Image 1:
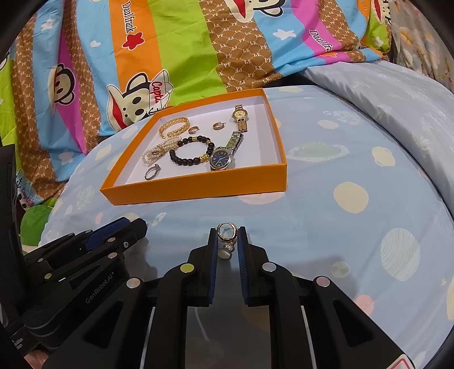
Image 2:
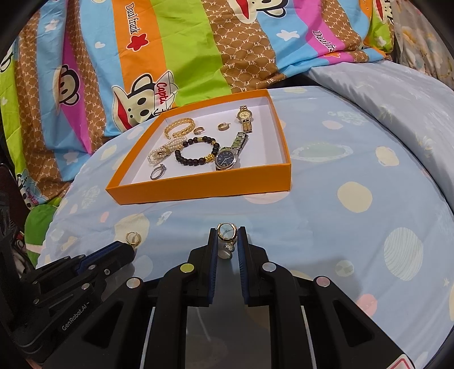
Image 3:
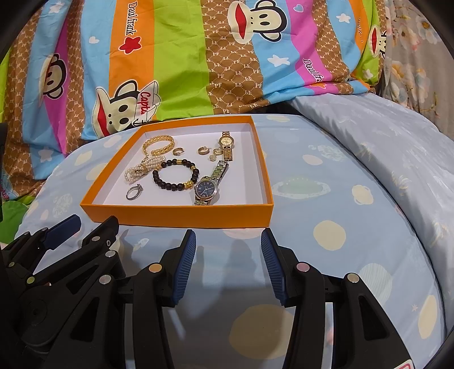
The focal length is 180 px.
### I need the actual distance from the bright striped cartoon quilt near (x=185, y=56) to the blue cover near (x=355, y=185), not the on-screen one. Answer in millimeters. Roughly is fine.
475 millimeters.

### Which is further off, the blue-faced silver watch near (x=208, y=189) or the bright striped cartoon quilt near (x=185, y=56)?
The bright striped cartoon quilt.

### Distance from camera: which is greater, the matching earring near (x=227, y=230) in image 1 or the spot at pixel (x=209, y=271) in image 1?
The matching earring near (x=227, y=230) in image 1.

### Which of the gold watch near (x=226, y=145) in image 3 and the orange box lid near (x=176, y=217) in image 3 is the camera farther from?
The gold watch.

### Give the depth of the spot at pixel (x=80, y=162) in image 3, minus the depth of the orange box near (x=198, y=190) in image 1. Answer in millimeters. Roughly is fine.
126 millimeters.

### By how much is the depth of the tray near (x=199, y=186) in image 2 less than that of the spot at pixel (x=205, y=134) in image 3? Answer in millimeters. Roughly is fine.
142 millimeters.

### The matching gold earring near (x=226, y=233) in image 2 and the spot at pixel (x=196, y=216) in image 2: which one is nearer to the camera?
The matching gold earring near (x=226, y=233) in image 2.

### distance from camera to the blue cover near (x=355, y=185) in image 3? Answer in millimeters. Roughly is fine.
190 millimeters.

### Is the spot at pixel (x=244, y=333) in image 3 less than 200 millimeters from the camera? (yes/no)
Yes.

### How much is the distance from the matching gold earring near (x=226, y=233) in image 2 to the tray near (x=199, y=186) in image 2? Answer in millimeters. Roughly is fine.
54 millimeters.

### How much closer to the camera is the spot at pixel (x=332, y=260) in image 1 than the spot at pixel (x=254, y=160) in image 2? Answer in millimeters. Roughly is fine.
88 millimeters.

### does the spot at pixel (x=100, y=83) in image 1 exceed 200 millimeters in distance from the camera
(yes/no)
Yes.

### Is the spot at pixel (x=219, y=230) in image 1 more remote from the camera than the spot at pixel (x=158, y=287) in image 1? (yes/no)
Yes.

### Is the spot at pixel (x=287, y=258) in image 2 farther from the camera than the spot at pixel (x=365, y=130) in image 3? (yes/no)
No.

